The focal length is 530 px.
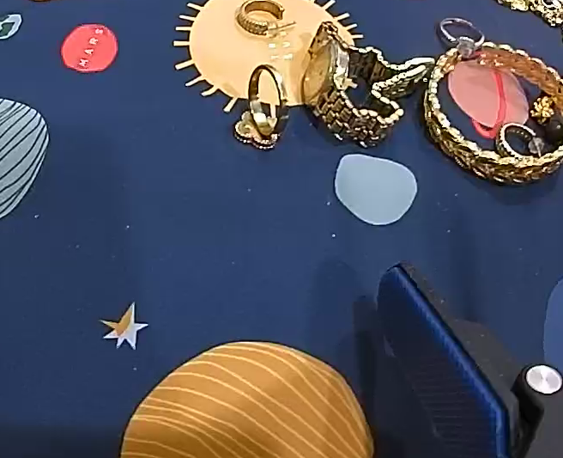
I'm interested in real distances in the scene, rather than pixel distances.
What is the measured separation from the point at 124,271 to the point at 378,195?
73 millimetres

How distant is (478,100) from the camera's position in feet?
0.59

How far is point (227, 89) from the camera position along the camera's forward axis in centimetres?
16.2

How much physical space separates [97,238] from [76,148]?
3.1 cm

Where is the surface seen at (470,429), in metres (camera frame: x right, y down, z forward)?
(0.033, 0.034, 0.081)

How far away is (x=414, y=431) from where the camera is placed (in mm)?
118

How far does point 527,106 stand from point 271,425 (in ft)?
0.47

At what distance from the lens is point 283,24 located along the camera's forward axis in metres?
0.18

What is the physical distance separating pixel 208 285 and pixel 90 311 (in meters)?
0.03

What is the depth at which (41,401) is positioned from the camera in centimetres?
10.6

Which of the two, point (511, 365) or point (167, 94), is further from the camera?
point (167, 94)

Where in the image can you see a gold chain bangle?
(499, 109)

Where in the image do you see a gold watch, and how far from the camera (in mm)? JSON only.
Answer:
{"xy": [348, 83], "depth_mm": 167}

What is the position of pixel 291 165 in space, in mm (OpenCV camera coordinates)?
(3, -18, 150)

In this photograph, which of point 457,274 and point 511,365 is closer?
point 511,365

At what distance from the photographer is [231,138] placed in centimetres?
15.2

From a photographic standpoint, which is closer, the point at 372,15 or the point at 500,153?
the point at 500,153

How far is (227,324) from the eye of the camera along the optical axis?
0.12m

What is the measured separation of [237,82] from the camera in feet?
0.54
